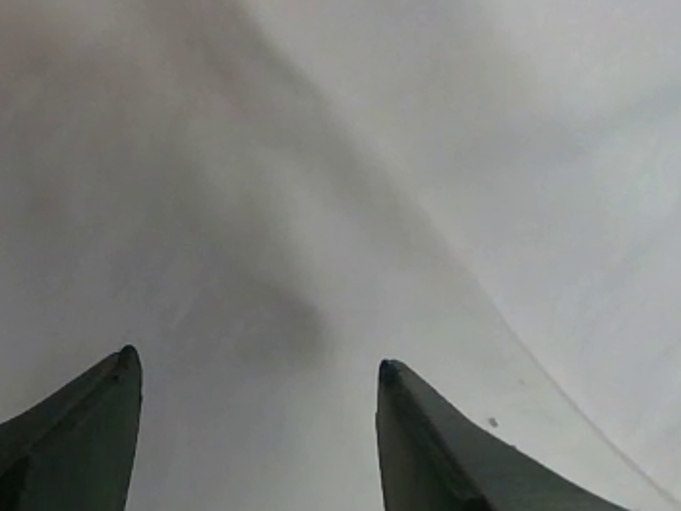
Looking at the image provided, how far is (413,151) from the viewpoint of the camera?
0.199 metres

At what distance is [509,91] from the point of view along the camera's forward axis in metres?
0.209

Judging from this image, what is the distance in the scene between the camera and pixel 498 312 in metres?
0.238

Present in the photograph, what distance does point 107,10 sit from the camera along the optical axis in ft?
0.485

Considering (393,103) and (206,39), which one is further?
(393,103)

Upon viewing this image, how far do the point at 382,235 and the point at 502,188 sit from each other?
0.041 meters

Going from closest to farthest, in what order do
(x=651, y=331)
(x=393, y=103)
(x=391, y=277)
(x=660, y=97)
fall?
(x=393, y=103), (x=391, y=277), (x=660, y=97), (x=651, y=331)

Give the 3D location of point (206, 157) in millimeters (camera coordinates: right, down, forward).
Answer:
(-30, -22, 170)

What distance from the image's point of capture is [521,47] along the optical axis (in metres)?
0.205

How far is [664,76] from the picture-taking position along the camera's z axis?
238 millimetres

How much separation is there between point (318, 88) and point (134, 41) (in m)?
0.045

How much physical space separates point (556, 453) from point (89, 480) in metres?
0.209

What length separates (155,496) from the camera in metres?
0.197

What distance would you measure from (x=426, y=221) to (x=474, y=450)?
11.7 cm

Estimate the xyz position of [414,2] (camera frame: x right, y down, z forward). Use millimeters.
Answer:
(17, -60, 184)

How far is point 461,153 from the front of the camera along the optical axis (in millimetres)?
208

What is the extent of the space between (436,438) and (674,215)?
19.6 centimetres

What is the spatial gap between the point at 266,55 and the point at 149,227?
0.046 meters

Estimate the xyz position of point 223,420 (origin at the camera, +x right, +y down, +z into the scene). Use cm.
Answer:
(-3.1, 4.4, 19.9)

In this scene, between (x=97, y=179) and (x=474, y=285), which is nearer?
(x=97, y=179)

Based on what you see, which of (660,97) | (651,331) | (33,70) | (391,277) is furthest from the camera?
(651,331)

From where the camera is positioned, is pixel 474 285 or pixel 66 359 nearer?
pixel 66 359

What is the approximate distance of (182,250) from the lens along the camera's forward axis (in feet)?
0.575
